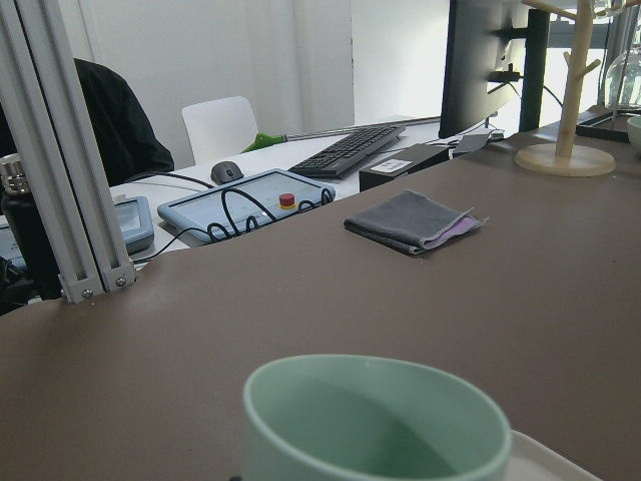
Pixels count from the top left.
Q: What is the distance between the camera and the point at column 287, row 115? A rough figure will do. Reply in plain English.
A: Seen from the camera, the point at column 287, row 115 lies at a depth of 2.56 m.
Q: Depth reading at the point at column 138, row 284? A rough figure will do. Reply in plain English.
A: The range from the camera to the point at column 138, row 284 is 0.49 m.
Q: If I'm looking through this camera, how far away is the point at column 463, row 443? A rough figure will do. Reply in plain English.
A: The estimated depth of the point at column 463, row 443 from the camera is 0.15 m.
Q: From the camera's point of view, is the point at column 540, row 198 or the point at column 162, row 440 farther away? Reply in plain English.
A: Checking the point at column 162, row 440 against the point at column 540, row 198, the farther from the camera turns out to be the point at column 540, row 198.
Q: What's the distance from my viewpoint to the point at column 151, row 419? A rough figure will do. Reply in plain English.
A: The picture puts the point at column 151, row 419 at a depth of 0.32 m.
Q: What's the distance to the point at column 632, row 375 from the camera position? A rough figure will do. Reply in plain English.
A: The distance from the camera to the point at column 632, row 375 is 0.33 m.
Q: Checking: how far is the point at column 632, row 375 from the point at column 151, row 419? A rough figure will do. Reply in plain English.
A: The point at column 151, row 419 lies at a distance from the point at column 632, row 375 of about 0.34 m.
